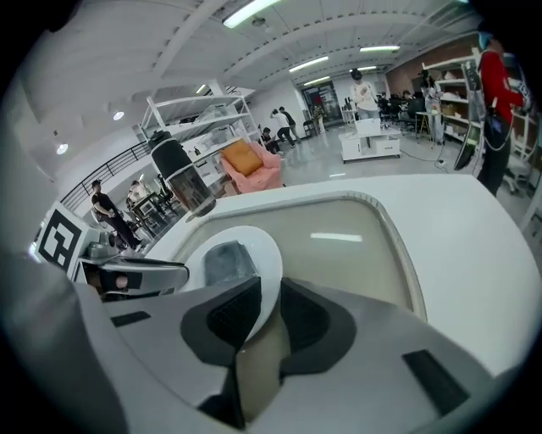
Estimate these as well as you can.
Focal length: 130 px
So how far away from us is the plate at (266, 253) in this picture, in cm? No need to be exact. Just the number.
14
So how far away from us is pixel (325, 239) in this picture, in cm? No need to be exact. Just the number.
14
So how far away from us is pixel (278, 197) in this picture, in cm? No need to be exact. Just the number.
26
